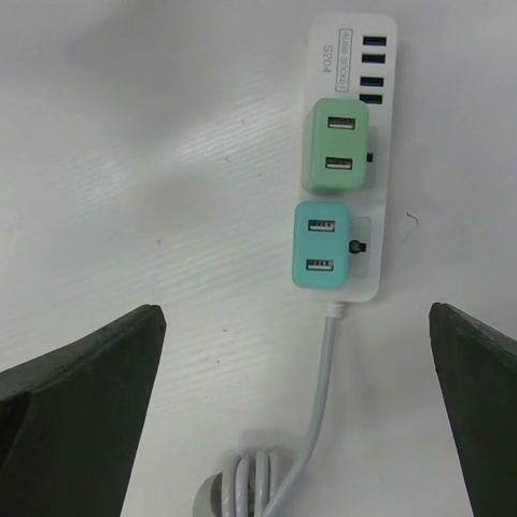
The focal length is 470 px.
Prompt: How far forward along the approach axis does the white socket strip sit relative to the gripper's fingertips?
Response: about 16.5 cm

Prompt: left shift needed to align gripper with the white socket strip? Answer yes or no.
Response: no

